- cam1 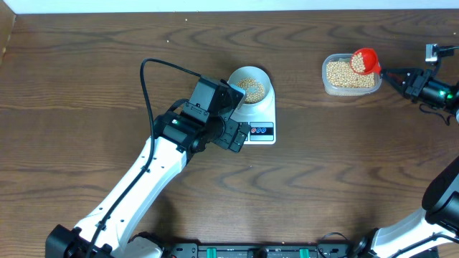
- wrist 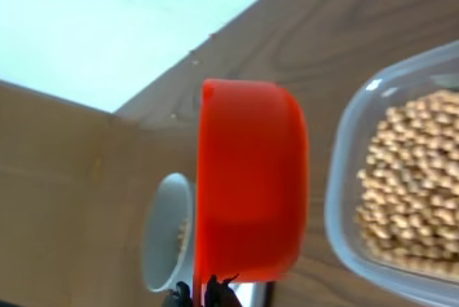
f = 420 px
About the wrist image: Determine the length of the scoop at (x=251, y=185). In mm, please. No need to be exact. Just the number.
53
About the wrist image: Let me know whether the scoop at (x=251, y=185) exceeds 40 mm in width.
No.
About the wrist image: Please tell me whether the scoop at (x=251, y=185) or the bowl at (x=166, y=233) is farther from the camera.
bowl
